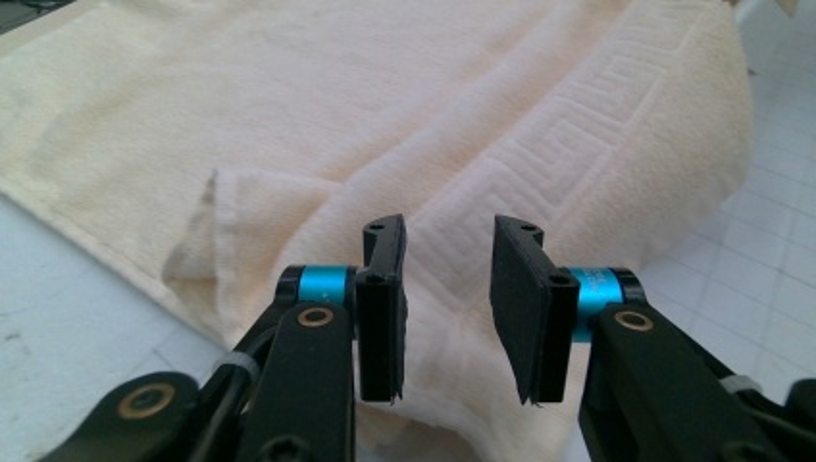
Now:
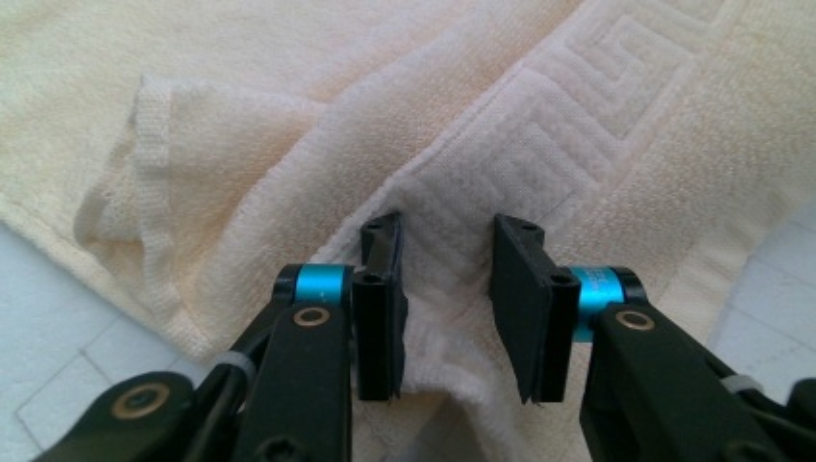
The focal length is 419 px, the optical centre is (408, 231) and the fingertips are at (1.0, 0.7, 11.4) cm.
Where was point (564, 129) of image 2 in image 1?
[515, 198]
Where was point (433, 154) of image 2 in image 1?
[423, 212]
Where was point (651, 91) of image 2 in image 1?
[578, 172]
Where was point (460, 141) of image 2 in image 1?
[441, 204]
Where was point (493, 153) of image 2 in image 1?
[465, 212]
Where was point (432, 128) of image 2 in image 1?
[420, 195]
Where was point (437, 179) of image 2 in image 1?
[427, 229]
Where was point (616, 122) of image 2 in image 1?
[552, 193]
